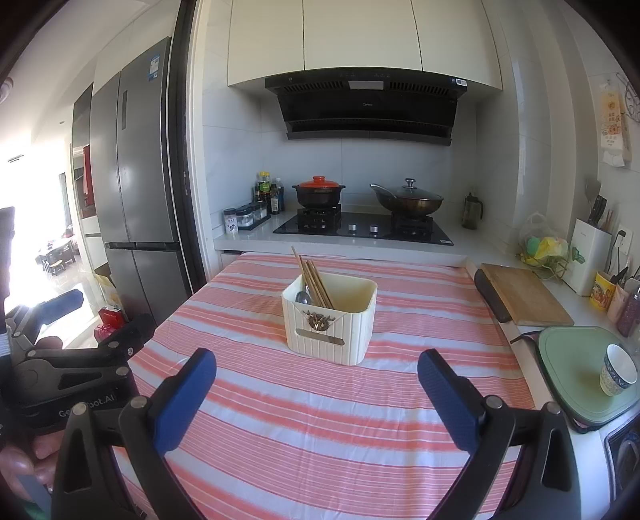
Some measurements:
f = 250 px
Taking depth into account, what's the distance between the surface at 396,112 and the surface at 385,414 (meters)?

1.208

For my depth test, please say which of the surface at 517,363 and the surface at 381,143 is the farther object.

surface at 381,143

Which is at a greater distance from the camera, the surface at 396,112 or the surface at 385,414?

surface at 396,112

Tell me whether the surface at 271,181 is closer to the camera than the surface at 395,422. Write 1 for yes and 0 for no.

0

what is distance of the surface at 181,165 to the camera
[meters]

0.788

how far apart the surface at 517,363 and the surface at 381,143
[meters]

1.210

